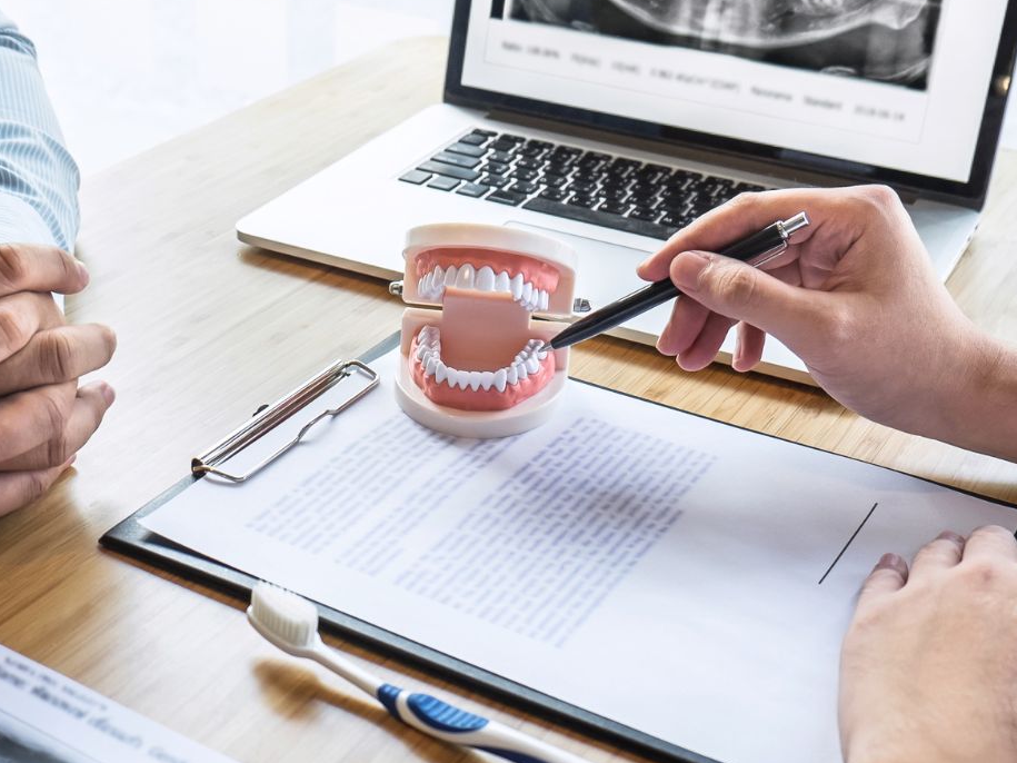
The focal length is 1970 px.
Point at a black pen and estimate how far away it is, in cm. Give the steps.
Pixel: (667, 288)
Edge pixels: (549, 346), (809, 218)
Apparent size = √((809 − 549)² + (346 − 218)²) = 290 px
Actual size ≈ 11.9 cm
Distance from the camera = focal length × actual size / apparent size = 1970 × 11.9 / 290 = 80.8 cm
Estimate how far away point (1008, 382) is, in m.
0.807
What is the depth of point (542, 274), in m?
0.837
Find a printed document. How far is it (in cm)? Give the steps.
Pixel: (591, 557)
Edge pixels: (150, 513), (1015, 525)
Apparent size = √((1015 − 150)² + (525 − 513)²) = 865 px
Actual size ≈ 32.5 cm
Distance from the camera = focal length × actual size / apparent size = 1970 × 32.5 / 865 = 74.0 cm
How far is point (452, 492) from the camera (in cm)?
77.1
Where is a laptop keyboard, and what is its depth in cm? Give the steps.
Pixel: (572, 181)
Edge pixels: (398, 177), (756, 190)
Apparent size = √((756 − 398)² + (190 − 177)²) = 358 px
Actual size ≈ 18.7 cm
Distance from the camera = focal length × actual size / apparent size = 1970 × 18.7 / 358 = 102.9 cm
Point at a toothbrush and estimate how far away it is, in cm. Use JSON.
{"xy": [489, 735], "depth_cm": 63.8}
